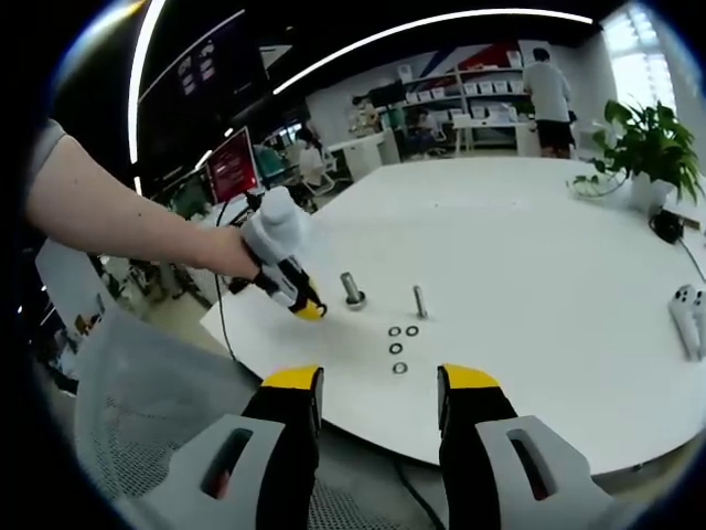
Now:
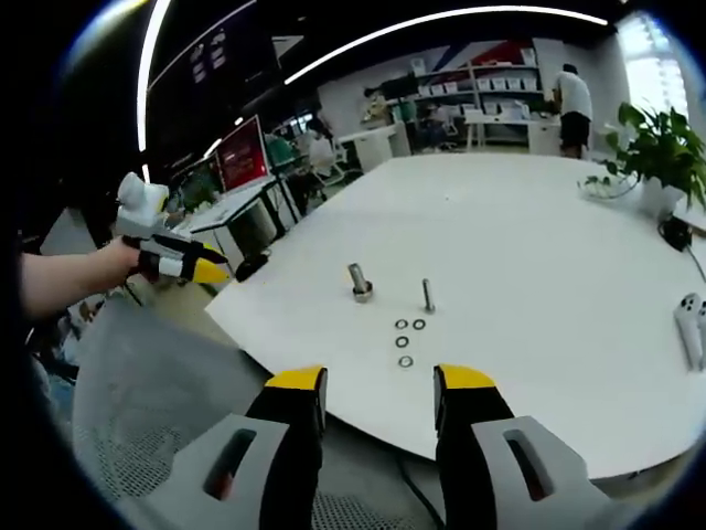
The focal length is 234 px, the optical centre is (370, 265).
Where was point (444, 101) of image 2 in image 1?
[431, 106]
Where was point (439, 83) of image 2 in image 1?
[426, 89]
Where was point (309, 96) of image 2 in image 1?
[298, 106]
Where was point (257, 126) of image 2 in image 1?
[246, 137]
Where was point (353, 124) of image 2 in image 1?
[342, 132]
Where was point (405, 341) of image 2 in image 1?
[399, 348]
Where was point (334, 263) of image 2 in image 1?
[327, 272]
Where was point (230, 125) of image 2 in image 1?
[220, 136]
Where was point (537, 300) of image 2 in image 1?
[530, 301]
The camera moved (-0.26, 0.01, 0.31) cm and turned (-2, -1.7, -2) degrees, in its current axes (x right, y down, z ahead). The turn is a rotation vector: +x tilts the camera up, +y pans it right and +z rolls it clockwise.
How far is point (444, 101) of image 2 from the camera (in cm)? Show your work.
In image 1: (431, 106)
Lens distortion: too large to triangulate
Depth by eye ≈ 388.2 cm
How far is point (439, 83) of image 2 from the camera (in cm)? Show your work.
In image 1: (426, 89)
Lens distortion: too large to triangulate
Depth by eye ≈ 368.0 cm
